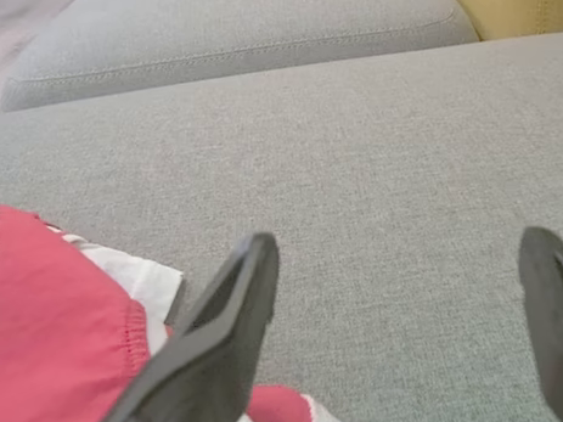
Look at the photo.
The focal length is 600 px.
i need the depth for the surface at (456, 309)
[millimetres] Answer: That's 226 millimetres.
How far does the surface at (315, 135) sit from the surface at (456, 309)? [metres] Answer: It's about 0.158 metres.
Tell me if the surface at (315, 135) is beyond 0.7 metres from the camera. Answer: Nope.
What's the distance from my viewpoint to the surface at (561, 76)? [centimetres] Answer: The surface at (561, 76) sits about 38.5 centimetres away.
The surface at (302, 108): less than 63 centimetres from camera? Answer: Yep.
